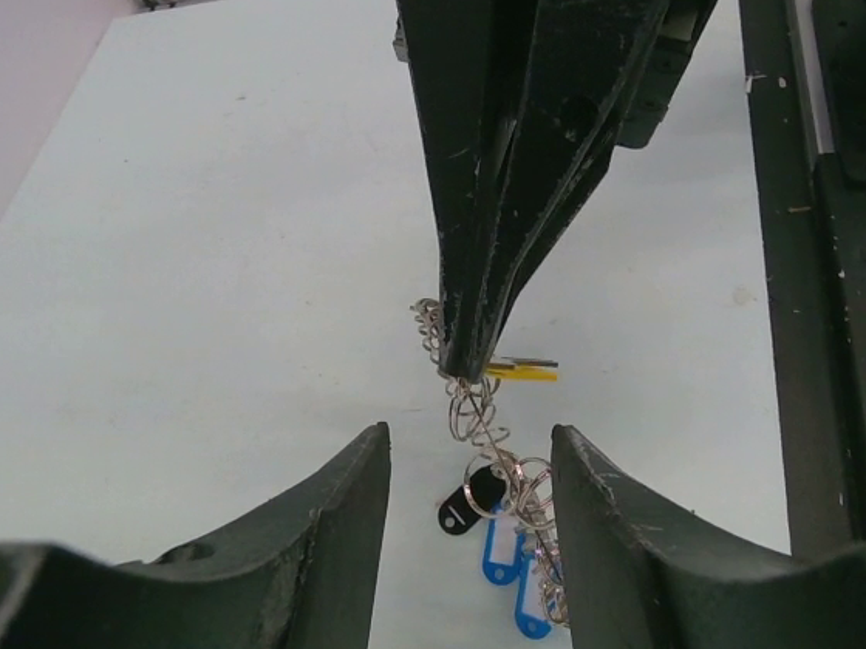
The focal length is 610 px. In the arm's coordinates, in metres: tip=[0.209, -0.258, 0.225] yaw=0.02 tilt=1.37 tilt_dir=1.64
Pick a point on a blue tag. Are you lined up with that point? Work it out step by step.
Blue tag: pixel (529, 618)
Spot straight below the gripper: (567, 571)
Gap right in the picture ≈ -0.021 m
Gap up in the picture ≈ -0.025 m
Picture right, in the arm's axes = (cos(yaw), sin(yaw)) = (cos(0.02), sin(0.02)) = (1.000, 0.020)
Picture up, in the arm's axes = (-sin(yaw), cos(yaw)) = (-0.020, 1.000)
Move = gap right × picture right + gap up × picture up = -0.021 × (1.000, 0.020) + (-0.025) × (-0.020, 1.000) = (-0.021, -0.025) m
Goal = tip + move = (0.209, -0.258) + (-0.021, -0.025) = (0.188, -0.283) m
Length of the move = √((-0.021)² + (-0.025)²) = 0.033 m
Lined up (within 0.02 m)? 0.033 ≥ 0.02, so no
